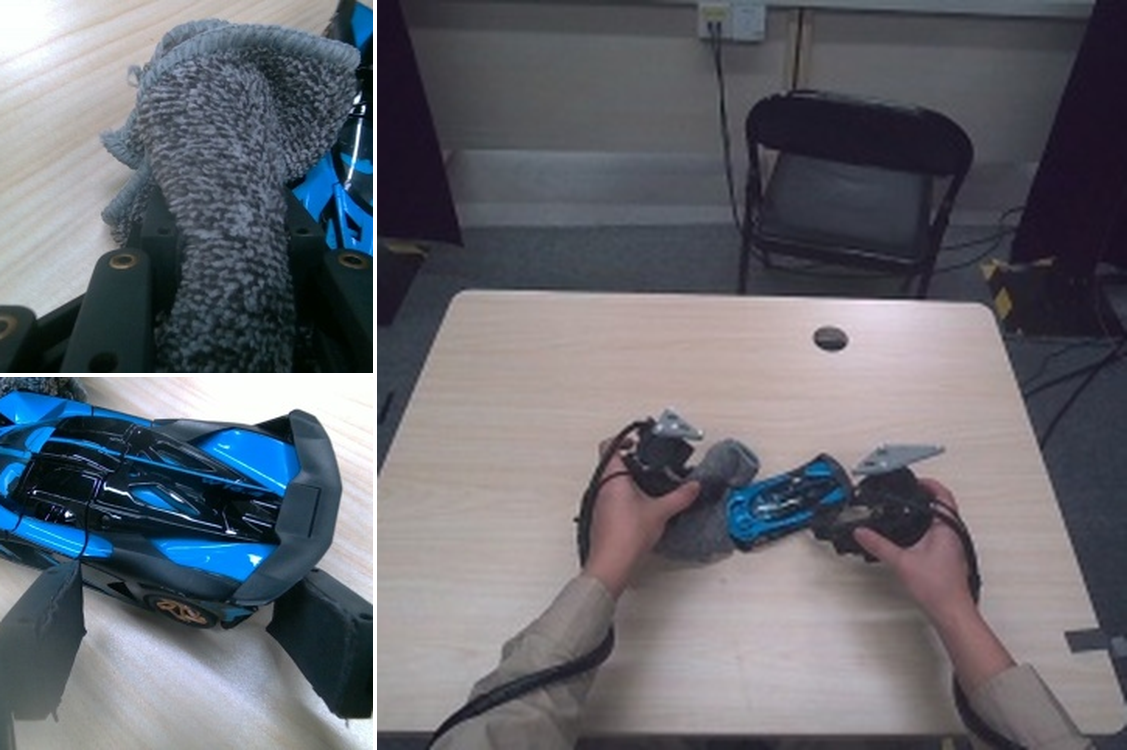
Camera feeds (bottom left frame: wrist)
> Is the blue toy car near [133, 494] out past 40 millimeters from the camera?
yes
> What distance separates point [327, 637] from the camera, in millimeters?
74 millimeters
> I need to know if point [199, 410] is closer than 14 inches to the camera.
yes
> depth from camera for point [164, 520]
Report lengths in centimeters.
8.5 centimeters
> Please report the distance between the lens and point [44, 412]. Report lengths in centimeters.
10.8 centimeters
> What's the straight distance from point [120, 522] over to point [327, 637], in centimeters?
5.5 centimeters
